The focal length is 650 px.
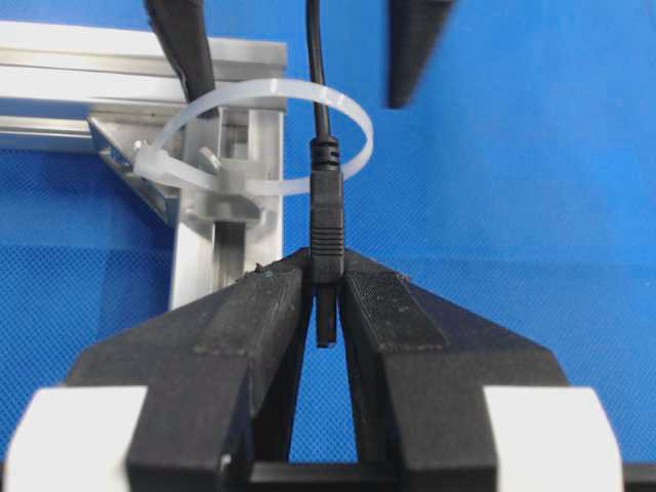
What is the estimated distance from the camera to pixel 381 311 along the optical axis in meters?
0.099

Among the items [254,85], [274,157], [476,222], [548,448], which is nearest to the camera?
[548,448]

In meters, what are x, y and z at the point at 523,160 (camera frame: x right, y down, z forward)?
(0.078, -0.030, 0.244)

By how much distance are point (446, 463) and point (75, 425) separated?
3.7 cm

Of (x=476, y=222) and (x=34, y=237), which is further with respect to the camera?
(x=476, y=222)

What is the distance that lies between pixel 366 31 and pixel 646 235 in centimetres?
13.2

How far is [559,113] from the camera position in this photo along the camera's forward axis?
258 mm

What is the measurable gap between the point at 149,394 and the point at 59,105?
5.80 inches

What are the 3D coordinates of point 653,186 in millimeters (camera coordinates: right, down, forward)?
(129, -21, 248)

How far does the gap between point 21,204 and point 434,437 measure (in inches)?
7.02

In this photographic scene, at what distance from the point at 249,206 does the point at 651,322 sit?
0.143m

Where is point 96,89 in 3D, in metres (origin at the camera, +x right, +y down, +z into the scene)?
(-0.065, -0.045, 0.194)

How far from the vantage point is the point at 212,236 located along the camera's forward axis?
0.178 metres

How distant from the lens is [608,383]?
207mm

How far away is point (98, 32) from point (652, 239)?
204 millimetres

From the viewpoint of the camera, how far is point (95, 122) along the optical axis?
0.636 feet

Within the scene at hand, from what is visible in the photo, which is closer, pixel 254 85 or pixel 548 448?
pixel 548 448

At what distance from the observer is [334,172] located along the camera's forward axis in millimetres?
146

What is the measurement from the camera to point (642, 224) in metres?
0.238

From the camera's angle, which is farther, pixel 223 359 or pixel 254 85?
pixel 254 85

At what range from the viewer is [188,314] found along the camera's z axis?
0.312ft

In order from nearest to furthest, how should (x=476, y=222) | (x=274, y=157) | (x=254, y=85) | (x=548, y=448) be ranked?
(x=548, y=448), (x=254, y=85), (x=274, y=157), (x=476, y=222)

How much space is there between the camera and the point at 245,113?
0.656ft
